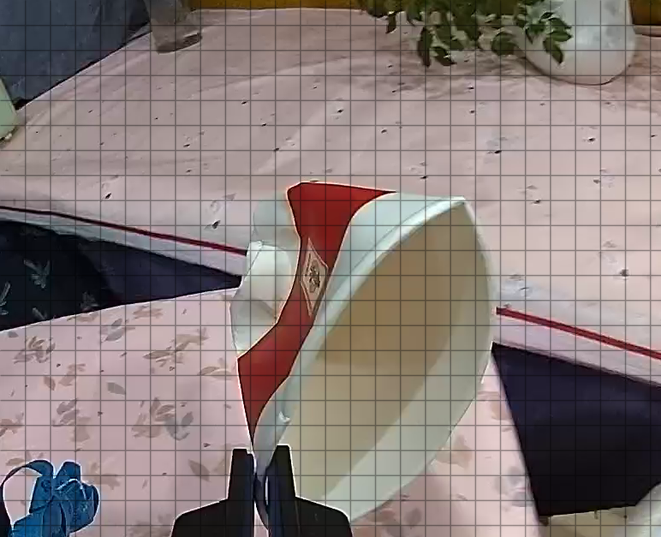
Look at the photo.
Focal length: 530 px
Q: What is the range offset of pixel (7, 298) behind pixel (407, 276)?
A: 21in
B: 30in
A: A
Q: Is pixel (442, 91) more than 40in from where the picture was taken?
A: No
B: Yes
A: A
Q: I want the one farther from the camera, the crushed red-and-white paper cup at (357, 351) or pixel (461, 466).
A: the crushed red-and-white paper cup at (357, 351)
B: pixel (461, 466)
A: B
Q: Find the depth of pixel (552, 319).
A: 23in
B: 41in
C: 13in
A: C
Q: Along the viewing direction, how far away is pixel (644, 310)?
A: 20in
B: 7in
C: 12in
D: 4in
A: C
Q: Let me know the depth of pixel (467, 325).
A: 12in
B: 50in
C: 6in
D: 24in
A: C
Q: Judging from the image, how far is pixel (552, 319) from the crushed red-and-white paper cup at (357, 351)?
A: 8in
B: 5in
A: A
